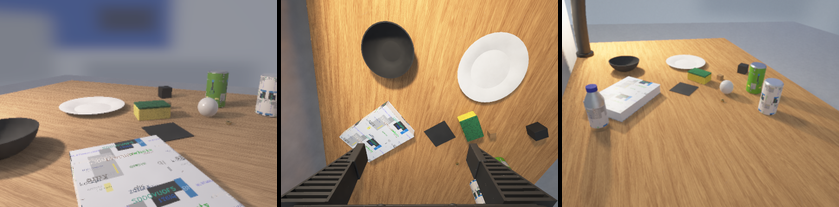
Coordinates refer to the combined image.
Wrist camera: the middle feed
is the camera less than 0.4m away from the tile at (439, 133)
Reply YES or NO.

NO

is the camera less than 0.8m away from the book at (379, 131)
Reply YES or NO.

YES

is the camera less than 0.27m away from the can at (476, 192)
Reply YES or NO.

NO

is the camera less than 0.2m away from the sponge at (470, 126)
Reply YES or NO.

NO

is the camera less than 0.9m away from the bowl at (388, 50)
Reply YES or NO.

YES

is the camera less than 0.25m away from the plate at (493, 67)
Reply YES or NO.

NO

